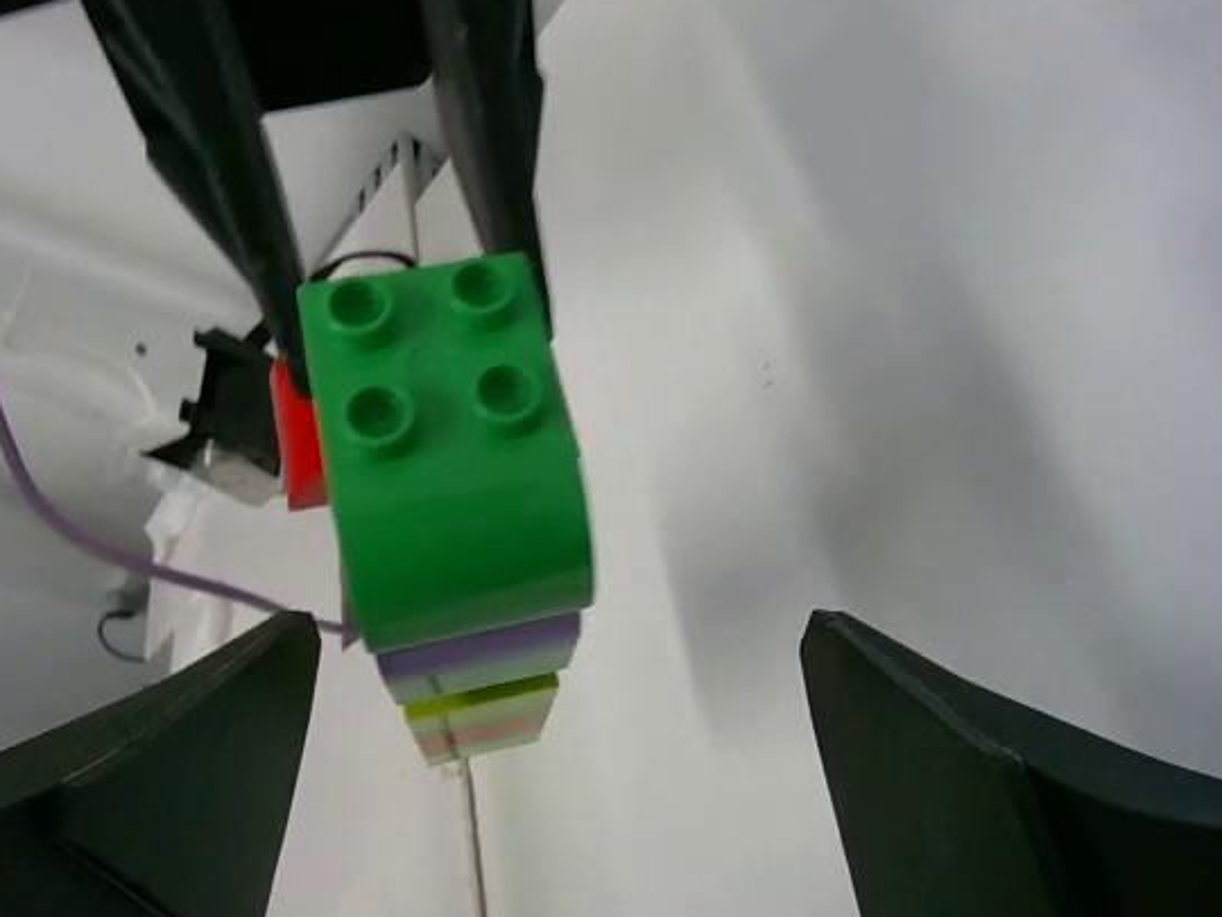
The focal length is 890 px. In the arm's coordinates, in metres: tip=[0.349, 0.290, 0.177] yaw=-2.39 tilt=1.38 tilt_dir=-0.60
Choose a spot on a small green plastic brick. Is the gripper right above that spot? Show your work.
Small green plastic brick: pixel (451, 449)
Going straight down, the gripper lands at: (1041, 745)
Gap right in the image ≈ 0.025 m (as if seen from straight overhead; perspective puts the point's pixel left of the landing spot)
Gap up in the image ≈ 0.011 m
Image right, in the arm's axes = (cos(yaw), sin(yaw)) = (cos(-2.39), sin(-2.39)) = (-0.731, -0.683)
Image up, in the arm's axes = (-sin(yaw), cos(yaw)) = (0.683, -0.731)
Move = gap right × image right + gap up × image up = 0.025 × (-0.731, -0.683) + 0.011 × (0.683, -0.731) = (-0.011, -0.025) m
New position = tip + move = (0.349, 0.290) + (-0.011, -0.025) = (0.338, 0.265) m
Length of the move = √((-0.011)² + (-0.025)²) = 0.027 m
Lined up (within 0.02 m)? 0.027 ≥ 0.02, so no
